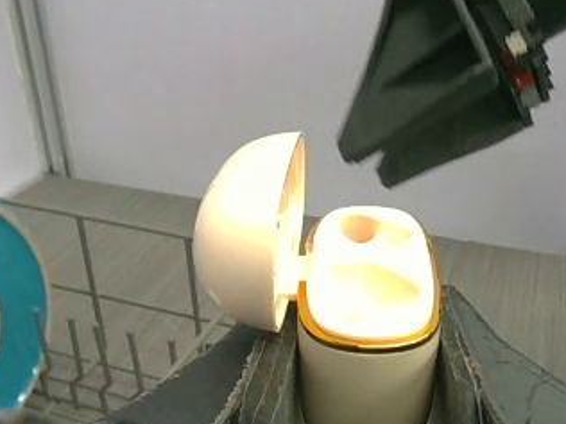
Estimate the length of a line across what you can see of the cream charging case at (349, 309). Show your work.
Actual size ≈ 5.2 cm
Edge pixels: (238, 152), (427, 418)
Size in the image = √((427 - 238)² + (418 - 152)²) = 326 px
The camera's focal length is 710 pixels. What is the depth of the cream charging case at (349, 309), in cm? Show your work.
Distance from the camera = focal length × actual size / size in the image = 710 × 5.2 / 326 = 11.3 cm
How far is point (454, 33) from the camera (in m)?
0.303
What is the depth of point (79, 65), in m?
0.901
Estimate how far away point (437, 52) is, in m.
0.306
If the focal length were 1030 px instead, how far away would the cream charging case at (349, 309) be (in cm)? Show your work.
Distance from the camera = focal length × actual size / size in the image = 1030 × 5.2 / 326 = 16.4 cm
